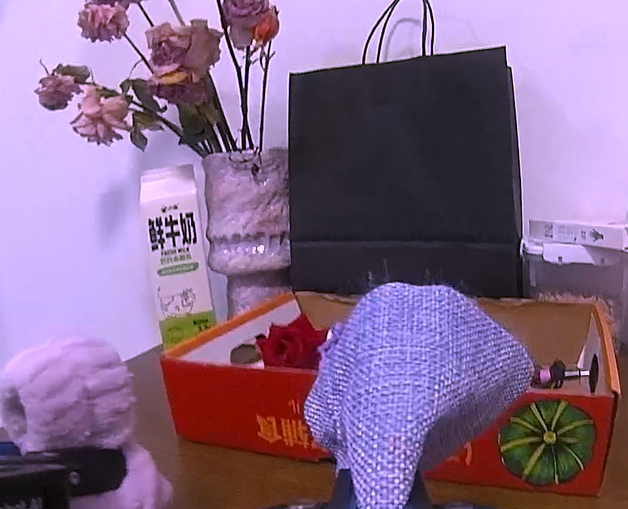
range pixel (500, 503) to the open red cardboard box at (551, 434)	53 mm
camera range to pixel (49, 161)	956 mm
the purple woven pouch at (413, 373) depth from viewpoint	127 mm
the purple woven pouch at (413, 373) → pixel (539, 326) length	398 mm
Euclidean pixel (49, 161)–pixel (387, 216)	751 mm
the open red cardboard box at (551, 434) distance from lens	266 mm
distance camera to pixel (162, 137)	817 mm
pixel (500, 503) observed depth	271 mm
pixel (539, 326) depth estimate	473 mm
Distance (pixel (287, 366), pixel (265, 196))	286 mm
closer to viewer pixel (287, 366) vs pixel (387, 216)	Pixel (287, 366)
